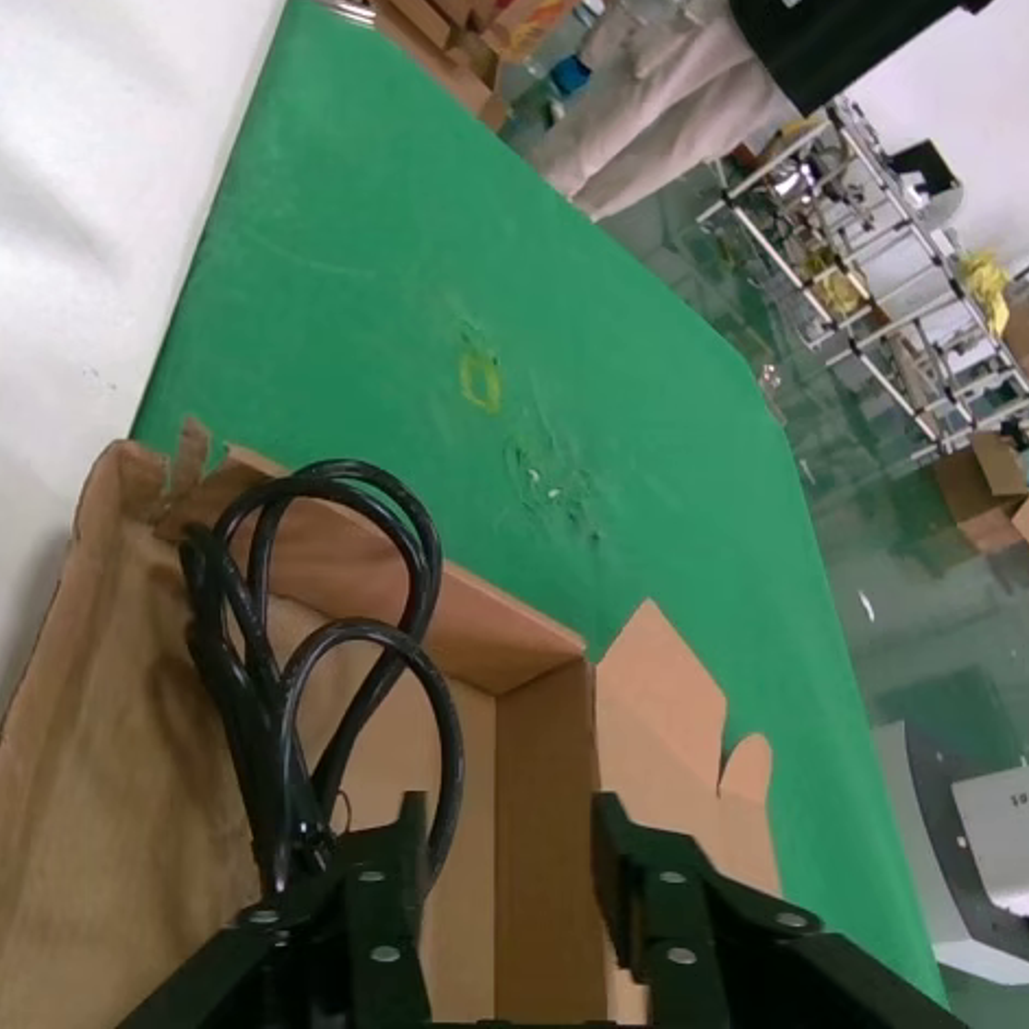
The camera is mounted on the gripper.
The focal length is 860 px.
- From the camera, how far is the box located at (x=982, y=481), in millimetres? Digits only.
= 4802
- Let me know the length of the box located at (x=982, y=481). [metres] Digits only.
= 0.60
